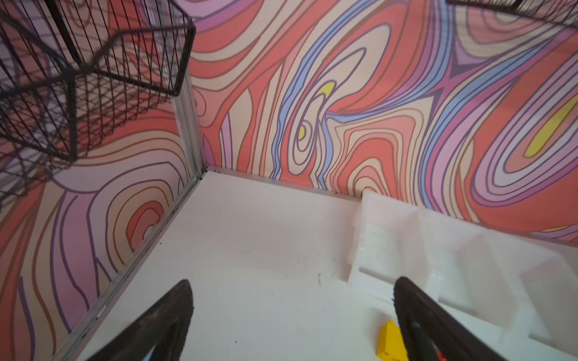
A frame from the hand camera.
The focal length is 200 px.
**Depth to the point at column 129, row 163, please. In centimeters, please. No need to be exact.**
Close to 36 centimeters.

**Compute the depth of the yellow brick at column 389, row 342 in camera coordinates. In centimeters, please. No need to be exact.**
It's roughly 29 centimeters from the lens.

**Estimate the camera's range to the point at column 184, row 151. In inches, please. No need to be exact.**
Roughly 20 inches.

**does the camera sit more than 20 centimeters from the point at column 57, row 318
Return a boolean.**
true

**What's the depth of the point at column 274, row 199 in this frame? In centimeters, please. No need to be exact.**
49 centimeters, roughly.

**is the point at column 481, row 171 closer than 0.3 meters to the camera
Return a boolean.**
false

